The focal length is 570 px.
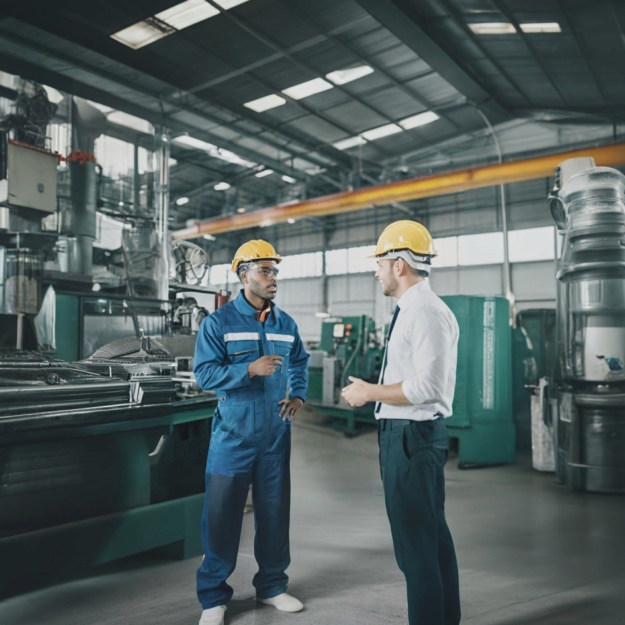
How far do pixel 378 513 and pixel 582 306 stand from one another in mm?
2607

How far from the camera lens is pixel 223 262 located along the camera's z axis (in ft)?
63.1

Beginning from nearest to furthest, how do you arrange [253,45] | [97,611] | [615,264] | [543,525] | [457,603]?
[457,603]
[97,611]
[543,525]
[615,264]
[253,45]

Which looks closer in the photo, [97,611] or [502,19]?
[97,611]

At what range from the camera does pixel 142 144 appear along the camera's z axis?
10.3 meters

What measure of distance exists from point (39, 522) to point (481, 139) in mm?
11249

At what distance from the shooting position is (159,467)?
3.10 metres

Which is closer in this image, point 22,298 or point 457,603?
point 457,603

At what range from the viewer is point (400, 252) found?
7.07 feet

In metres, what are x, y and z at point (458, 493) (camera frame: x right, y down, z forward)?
(1.31, 1.63, 5.11)

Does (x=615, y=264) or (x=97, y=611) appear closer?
(x=97, y=611)

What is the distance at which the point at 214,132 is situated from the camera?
10974 millimetres

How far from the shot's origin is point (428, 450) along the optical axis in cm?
195

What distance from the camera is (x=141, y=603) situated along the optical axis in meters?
2.73

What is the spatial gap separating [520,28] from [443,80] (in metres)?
2.48

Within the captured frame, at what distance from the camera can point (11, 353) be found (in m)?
3.42

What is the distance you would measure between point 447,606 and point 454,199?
12.5 m

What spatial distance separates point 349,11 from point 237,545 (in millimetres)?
6270

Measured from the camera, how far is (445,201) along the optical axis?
45.7ft

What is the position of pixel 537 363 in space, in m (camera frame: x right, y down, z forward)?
(2.86, 0.64, 7.24)

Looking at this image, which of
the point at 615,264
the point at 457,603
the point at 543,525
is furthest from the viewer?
the point at 615,264

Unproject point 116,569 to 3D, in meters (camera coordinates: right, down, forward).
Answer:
(-1.08, 1.42, 3.16)

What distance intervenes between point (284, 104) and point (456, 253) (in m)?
6.12
